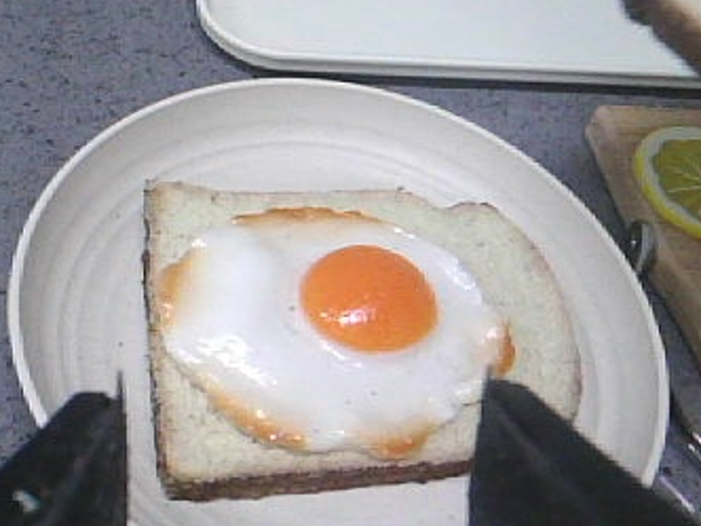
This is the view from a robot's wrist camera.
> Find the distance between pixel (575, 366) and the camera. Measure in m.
about 0.331 m
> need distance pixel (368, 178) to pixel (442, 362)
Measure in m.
about 0.091 m
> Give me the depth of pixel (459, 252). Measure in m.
about 0.344 m
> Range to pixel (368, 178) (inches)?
about 14.9 in
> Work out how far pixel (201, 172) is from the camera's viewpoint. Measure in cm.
about 36.0 cm
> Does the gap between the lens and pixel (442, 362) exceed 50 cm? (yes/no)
no
